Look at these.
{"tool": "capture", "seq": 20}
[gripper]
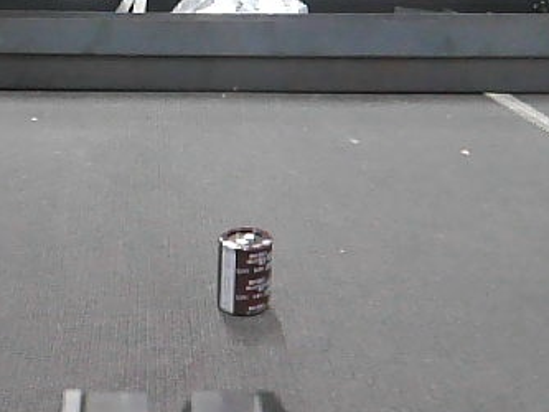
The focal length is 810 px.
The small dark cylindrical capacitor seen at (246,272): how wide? Approximately 2.9 cm
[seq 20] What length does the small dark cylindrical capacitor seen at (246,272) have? Approximately 5.0 cm
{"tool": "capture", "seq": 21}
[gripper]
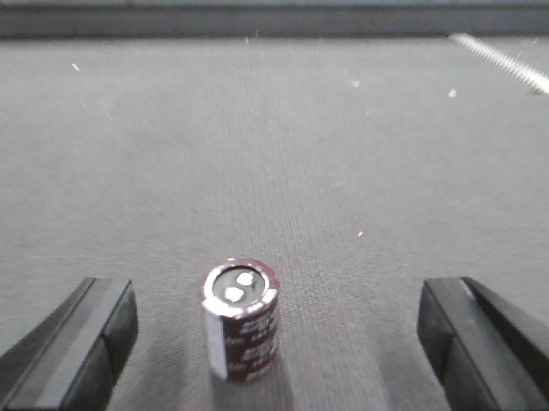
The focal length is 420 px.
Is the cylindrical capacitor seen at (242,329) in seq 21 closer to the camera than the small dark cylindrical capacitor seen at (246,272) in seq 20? Yes
